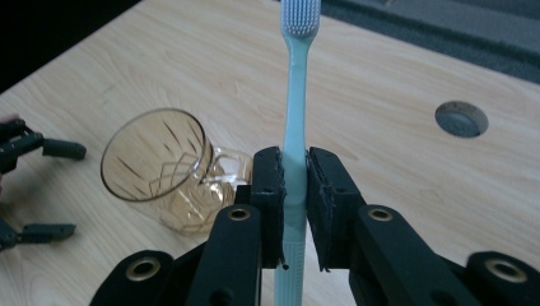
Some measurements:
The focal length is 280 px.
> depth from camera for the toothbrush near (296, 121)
That's 99 millimeters.
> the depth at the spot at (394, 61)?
Roughly 347 millimeters.
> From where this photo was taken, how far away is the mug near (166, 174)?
Looks like 260 millimeters.
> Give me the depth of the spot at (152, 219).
Roughly 286 millimeters from the viewpoint.
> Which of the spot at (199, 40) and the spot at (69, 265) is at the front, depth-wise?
The spot at (69, 265) is closest.
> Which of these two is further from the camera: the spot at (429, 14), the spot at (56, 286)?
The spot at (429, 14) is further away.
